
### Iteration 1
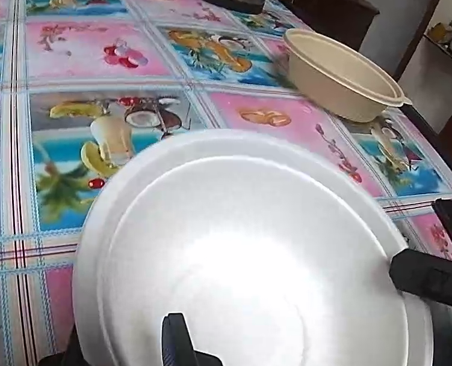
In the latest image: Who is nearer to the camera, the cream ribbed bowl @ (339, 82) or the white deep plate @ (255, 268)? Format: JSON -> {"value": "white deep plate"}
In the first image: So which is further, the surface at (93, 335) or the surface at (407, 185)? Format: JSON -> {"value": "surface at (407, 185)"}

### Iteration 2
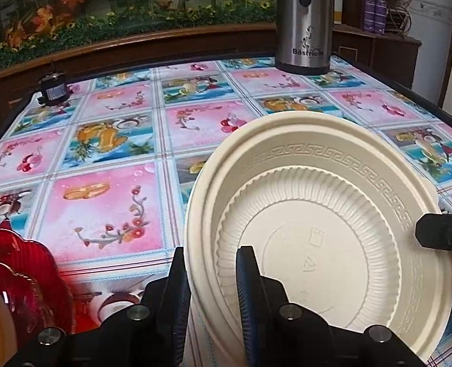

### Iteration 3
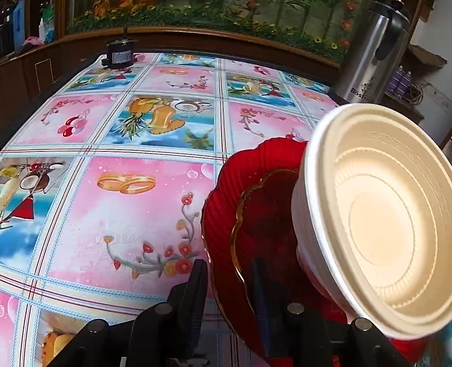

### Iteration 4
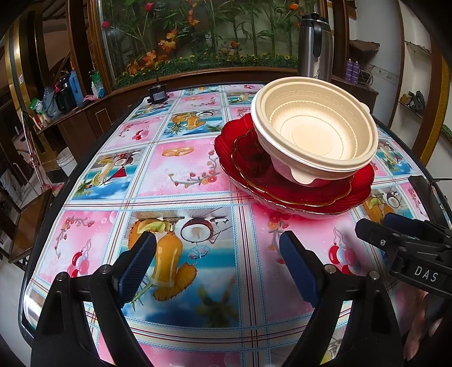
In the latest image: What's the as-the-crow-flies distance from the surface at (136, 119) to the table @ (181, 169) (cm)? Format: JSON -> {"value_cm": 31}
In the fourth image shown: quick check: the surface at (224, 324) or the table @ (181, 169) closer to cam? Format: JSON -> {"value": "surface at (224, 324)"}
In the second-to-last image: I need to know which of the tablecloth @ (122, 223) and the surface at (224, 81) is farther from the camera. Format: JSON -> {"value": "surface at (224, 81)"}
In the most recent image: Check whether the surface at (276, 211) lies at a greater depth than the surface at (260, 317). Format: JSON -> {"value": true}
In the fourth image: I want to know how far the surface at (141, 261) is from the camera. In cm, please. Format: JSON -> {"value_cm": 9}
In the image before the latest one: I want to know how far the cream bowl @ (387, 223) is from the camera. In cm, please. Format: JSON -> {"value_cm": 13}
